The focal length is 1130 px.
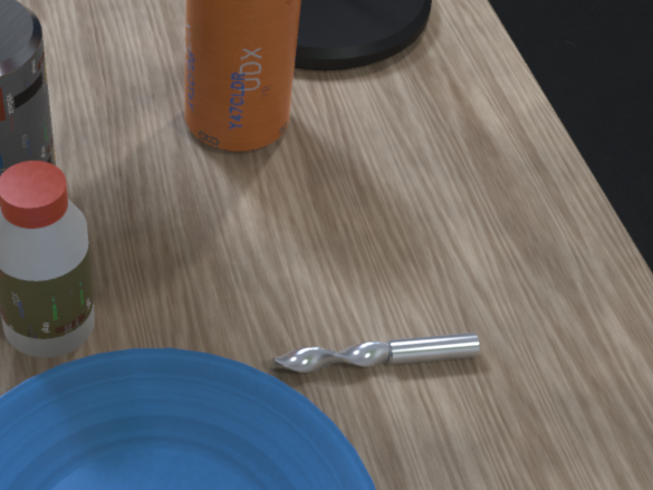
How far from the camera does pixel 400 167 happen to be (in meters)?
0.666

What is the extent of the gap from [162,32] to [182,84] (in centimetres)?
5.4

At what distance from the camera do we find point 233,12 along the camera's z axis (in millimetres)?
583

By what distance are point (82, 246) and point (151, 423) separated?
8.8cm

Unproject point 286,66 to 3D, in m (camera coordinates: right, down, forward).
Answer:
(-0.022, -0.099, 0.626)

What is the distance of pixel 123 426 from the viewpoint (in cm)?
51.6

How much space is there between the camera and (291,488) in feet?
1.649

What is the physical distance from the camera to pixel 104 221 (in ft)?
2.011

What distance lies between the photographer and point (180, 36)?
731 millimetres

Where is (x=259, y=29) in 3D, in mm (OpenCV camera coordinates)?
(-35, -113, 592)

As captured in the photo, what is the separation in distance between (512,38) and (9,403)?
5.924ft

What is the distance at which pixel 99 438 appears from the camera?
51.2cm

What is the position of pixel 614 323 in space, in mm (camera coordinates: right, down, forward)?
(150, 41, 600)

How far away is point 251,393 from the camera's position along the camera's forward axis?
0.523 m

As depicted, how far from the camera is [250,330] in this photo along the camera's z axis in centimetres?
57.2
